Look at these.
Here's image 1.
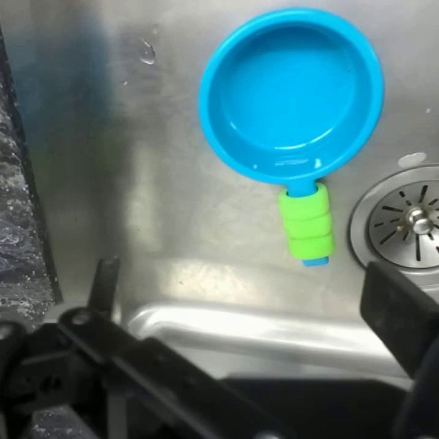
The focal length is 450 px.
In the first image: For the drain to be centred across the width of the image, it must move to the left.
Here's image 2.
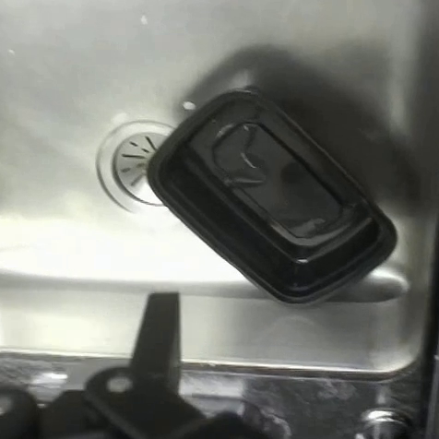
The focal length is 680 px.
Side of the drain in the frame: left.
